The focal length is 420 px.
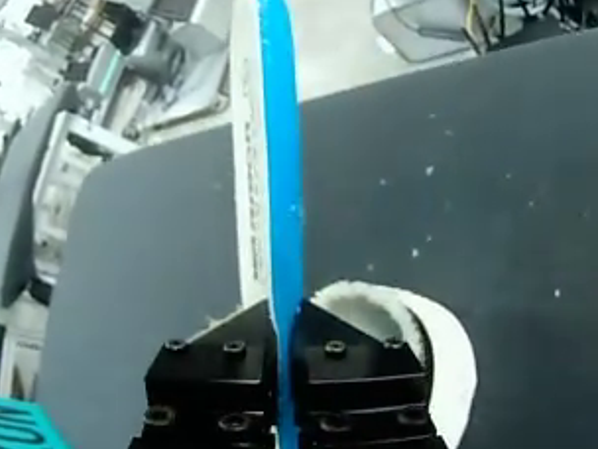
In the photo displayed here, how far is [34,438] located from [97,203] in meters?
0.325

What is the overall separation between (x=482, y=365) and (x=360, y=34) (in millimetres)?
1377

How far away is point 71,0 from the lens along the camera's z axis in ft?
9.014

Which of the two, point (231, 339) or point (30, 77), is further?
point (30, 77)

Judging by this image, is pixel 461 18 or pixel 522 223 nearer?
pixel 522 223

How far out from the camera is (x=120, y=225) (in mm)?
438

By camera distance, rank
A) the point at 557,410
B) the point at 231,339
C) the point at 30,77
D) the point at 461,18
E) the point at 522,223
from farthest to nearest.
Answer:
1. the point at 30,77
2. the point at 461,18
3. the point at 522,223
4. the point at 557,410
5. the point at 231,339

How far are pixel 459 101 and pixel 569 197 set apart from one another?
8.2 cm

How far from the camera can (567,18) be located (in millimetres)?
723

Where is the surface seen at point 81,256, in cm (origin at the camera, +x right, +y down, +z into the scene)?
(-28.5, 5.2, 49.8)

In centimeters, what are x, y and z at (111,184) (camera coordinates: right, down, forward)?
(-24.3, -4.6, 49.9)

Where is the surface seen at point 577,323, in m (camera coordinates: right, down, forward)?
(0.113, 0.045, 0.140)

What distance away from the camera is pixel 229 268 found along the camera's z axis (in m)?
0.291

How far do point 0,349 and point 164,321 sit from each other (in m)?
1.072

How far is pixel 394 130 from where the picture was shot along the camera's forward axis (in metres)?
0.229

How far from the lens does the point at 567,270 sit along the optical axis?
0.149m

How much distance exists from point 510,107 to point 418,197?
0.067 meters

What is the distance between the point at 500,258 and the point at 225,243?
19.5cm

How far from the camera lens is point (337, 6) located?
1.453 m

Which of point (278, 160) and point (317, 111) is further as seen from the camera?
point (317, 111)

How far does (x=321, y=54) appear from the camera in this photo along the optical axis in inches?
56.67

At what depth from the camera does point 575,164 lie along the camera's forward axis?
0.155m

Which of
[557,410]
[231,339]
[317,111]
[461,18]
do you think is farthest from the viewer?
[461,18]
